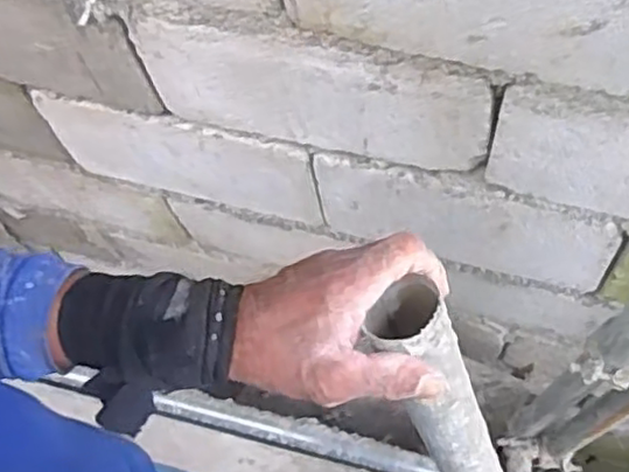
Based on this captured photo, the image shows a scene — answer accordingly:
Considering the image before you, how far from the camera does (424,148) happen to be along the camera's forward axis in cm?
83.3

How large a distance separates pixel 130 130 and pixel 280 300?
0.67 m

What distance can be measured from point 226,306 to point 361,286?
7.5 cm

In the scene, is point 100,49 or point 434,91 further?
point 100,49

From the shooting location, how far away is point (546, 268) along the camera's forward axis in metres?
0.98

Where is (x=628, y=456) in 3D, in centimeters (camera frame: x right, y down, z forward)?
(75.7, 52.8, 167.3)

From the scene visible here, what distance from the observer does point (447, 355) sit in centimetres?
41.5

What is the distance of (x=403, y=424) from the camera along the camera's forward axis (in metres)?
1.60

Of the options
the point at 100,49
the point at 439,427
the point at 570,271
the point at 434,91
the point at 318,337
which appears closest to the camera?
the point at 318,337

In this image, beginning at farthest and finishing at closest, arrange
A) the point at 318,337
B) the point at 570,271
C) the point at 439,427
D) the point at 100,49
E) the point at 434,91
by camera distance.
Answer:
the point at 570,271, the point at 100,49, the point at 434,91, the point at 439,427, the point at 318,337

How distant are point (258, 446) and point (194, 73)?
0.78m

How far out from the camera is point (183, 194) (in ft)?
3.75

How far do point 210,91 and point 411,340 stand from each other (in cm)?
55.7

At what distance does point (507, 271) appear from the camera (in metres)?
1.02

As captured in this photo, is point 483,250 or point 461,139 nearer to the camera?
point 461,139

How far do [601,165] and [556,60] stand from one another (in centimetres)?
16.2

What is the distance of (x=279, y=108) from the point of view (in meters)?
0.85

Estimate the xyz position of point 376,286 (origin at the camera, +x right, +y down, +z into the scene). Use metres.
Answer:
(0.034, 0.027, 0.389)

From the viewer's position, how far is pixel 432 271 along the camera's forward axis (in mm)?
404

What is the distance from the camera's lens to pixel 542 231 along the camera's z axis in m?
0.90

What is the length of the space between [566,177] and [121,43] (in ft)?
1.64

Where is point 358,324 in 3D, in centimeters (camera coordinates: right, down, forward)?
(2.5, 4.8, 39.5)
